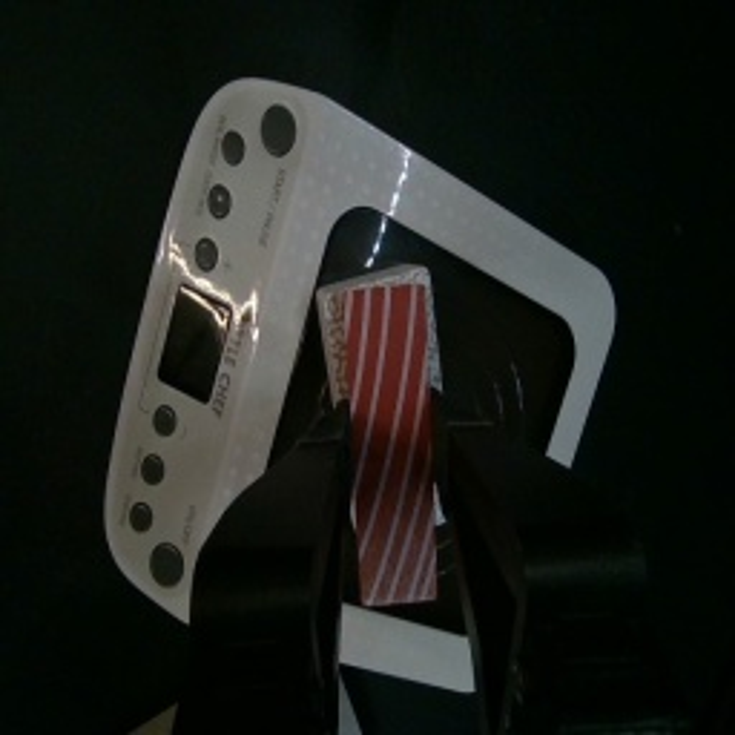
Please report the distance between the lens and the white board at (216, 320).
159 mm
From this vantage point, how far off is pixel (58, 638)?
175 mm
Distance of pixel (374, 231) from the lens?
166 mm
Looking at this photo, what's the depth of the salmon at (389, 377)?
129 mm
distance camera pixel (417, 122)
189 mm
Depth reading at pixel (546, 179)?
207 mm
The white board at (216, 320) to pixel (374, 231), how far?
61 mm
